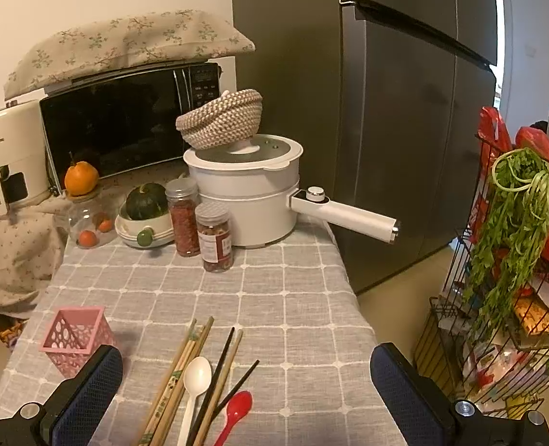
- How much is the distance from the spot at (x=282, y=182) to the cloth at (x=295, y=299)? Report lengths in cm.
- 21 centimeters
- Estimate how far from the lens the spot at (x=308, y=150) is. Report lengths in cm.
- 77 centimeters
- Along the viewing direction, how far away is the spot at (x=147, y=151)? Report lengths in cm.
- 68 centimeters
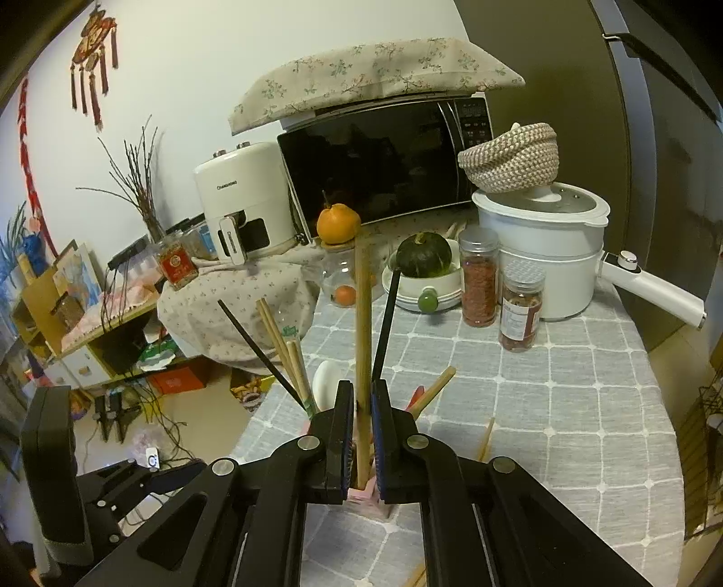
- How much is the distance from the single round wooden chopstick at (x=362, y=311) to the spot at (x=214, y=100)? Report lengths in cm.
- 93 centimeters
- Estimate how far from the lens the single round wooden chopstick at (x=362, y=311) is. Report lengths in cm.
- 14 centimeters
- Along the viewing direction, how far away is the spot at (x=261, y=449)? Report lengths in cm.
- 33 centimeters
